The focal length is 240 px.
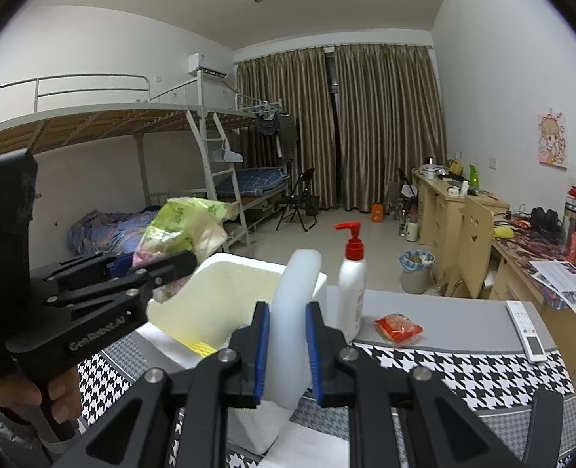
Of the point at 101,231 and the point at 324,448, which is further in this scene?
the point at 101,231

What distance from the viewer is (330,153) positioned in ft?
11.91

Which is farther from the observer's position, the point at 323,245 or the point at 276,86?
the point at 276,86

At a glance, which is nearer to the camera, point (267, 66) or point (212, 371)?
point (212, 371)

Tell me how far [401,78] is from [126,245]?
393.3 cm

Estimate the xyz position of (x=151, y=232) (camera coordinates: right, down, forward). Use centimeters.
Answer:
(-10.0, -0.2, 15.8)

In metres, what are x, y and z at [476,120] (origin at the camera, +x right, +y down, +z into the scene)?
(1.901, -1.185, 1.698)

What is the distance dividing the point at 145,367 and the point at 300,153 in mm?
3811

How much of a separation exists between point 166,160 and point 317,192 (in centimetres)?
235.0

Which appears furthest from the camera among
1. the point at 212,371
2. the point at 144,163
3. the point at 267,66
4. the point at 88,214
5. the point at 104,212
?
the point at 267,66

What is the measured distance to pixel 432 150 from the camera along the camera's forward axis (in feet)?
9.86

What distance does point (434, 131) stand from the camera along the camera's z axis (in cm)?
288.5

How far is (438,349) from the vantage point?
316 millimetres

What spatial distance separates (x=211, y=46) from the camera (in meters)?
2.97

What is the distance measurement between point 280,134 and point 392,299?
3.27m

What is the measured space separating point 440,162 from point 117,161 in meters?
4.15

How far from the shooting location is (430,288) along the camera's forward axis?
166.3 cm

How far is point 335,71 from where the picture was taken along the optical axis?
3.19 metres

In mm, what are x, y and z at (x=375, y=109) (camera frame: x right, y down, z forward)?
(1301, -1877, 3144)

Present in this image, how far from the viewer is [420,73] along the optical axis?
2651 millimetres

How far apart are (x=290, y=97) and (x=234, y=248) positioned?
8.549 ft

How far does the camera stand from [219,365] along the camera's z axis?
0.07 m

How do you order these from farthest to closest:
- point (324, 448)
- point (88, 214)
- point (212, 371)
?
point (88, 214) → point (324, 448) → point (212, 371)
